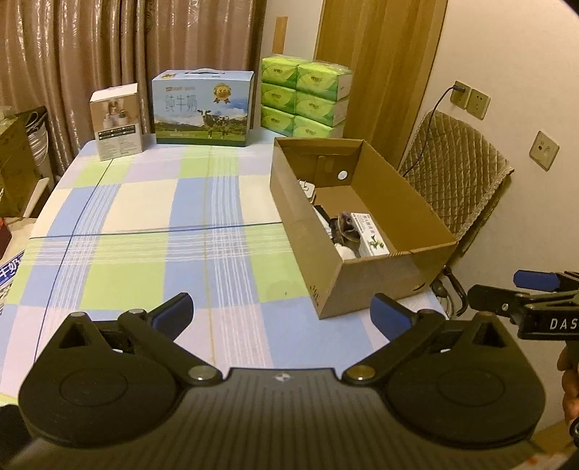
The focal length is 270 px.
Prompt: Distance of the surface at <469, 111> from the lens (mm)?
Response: 697mm

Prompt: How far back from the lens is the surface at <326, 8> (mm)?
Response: 596mm

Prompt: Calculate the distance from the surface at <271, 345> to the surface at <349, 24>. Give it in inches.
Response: 34.6in

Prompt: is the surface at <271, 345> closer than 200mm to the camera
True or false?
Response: false

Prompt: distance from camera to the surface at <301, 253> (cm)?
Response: 42.6cm

